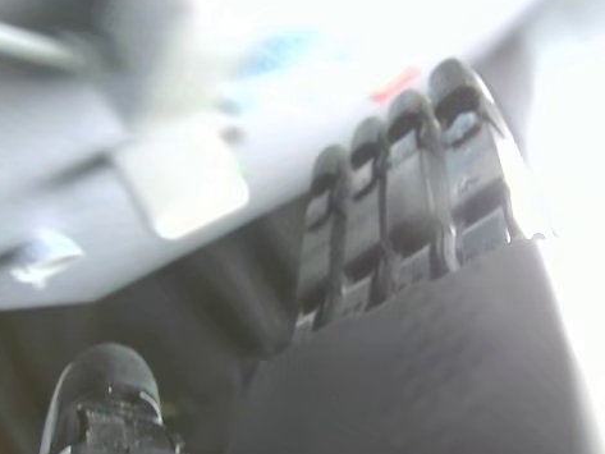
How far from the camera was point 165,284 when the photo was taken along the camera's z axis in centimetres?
68.8

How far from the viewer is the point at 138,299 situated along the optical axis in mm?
673

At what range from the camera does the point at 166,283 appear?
0.688 metres

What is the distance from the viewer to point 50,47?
0.430 ft

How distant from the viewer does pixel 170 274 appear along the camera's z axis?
2.267ft

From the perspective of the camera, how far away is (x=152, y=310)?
679mm
